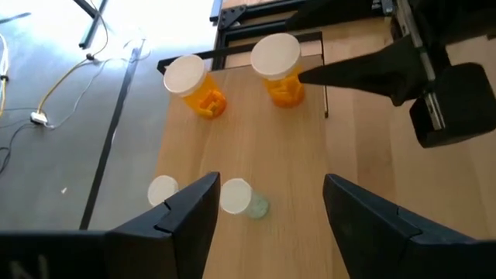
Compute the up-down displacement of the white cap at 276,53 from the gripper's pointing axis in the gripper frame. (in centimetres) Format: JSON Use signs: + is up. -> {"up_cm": 5.3}
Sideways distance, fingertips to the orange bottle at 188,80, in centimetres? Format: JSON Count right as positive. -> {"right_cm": -7.6}
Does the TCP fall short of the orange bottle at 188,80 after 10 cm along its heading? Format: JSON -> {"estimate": true}
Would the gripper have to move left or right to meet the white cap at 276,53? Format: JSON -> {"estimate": "right"}
